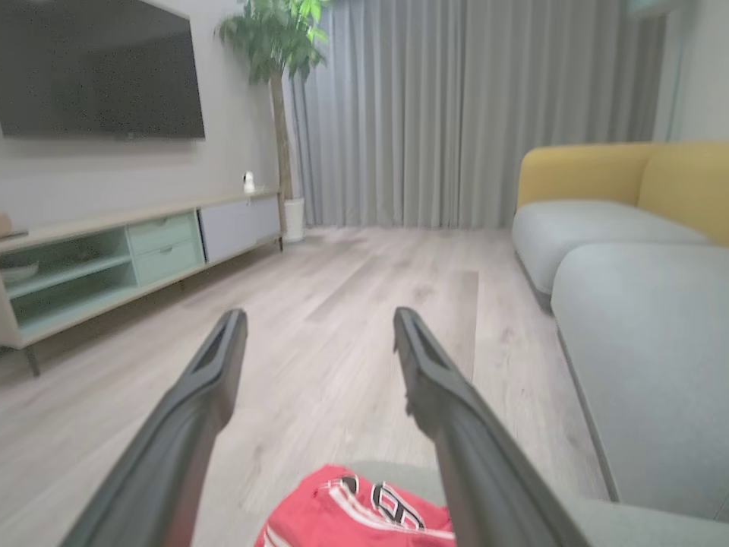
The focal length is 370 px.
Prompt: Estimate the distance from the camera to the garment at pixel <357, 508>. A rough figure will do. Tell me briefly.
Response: Approximately 0.3 m.

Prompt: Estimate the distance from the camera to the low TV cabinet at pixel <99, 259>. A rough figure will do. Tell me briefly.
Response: Approximately 1.5 m.

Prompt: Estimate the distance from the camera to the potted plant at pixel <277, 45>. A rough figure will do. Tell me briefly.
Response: Approximately 2.7 m.

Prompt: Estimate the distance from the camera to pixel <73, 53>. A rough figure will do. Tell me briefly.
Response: Approximately 1.5 m.

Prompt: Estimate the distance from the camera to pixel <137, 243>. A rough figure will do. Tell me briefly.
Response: Approximately 1.6 m.

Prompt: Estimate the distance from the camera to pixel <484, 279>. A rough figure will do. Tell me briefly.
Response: Approximately 2.1 m.

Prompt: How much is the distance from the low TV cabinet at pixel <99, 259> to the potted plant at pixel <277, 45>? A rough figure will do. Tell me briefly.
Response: approx 2.1 m

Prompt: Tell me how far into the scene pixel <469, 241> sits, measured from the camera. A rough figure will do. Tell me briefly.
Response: About 3.0 m.

